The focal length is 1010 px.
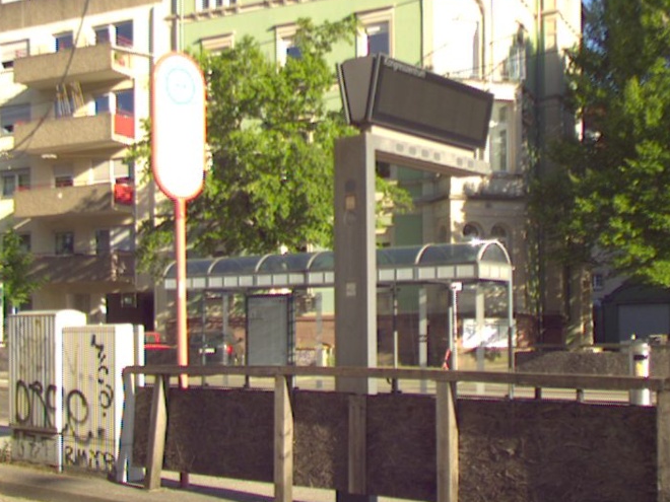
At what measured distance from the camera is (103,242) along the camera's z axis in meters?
42.4

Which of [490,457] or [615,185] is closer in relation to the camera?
[490,457]

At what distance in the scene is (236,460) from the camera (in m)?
7.67

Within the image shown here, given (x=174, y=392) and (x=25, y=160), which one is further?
(x=25, y=160)

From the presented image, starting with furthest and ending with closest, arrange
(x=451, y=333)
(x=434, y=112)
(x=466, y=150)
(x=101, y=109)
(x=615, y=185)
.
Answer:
1. (x=101, y=109)
2. (x=615, y=185)
3. (x=451, y=333)
4. (x=466, y=150)
5. (x=434, y=112)

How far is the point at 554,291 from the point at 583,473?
3540cm

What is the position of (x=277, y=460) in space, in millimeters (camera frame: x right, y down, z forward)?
(-417, 1490, 7285)

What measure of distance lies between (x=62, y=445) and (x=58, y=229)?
116ft

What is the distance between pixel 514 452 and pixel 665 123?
28.1 m

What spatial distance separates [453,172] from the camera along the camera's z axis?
8.34 m

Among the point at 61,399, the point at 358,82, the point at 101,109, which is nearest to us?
the point at 358,82

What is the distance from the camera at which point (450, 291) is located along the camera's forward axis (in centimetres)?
2039

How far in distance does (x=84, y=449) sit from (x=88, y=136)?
3333 centimetres

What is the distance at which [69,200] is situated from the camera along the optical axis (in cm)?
4084

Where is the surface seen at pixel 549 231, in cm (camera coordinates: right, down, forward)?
(695, -59, 3347)

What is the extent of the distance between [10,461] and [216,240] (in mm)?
22499

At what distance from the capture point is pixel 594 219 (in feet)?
99.8

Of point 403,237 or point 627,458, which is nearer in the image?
point 627,458

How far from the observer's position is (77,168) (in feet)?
140

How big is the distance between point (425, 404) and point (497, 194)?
2929 cm

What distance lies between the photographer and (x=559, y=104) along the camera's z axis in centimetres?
3997

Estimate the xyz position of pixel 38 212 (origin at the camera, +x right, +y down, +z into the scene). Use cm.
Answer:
(-1233, -154, 4159)

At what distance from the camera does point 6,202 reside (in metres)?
44.3
